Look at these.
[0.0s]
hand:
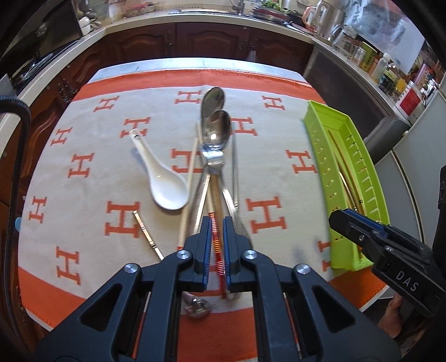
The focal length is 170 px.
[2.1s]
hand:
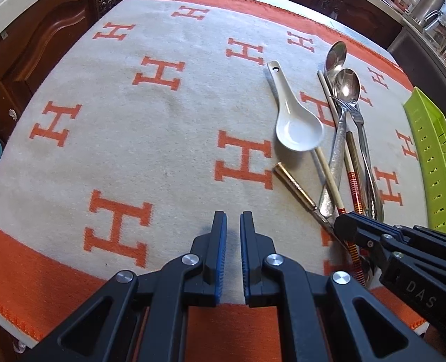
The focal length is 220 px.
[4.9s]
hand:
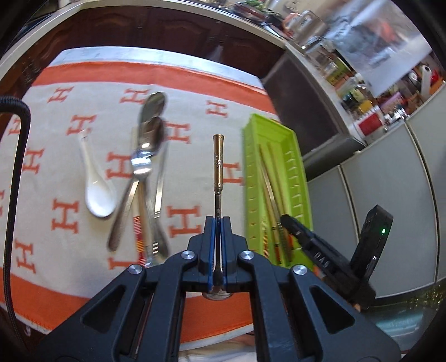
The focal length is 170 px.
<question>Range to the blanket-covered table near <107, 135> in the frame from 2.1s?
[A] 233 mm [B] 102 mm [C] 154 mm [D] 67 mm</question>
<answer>C</answer>
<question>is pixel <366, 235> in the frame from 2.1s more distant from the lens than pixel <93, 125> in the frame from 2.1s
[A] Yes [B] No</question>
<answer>B</answer>
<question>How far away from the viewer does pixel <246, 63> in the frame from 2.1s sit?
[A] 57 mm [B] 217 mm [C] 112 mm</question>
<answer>B</answer>
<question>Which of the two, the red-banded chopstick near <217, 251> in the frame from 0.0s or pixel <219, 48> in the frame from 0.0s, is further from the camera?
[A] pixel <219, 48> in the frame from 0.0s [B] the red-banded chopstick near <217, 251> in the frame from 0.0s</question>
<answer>A</answer>
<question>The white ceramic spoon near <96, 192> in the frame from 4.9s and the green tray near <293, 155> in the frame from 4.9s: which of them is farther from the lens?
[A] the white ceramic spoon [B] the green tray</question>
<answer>B</answer>
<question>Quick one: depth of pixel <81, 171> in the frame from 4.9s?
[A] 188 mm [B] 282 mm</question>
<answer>A</answer>
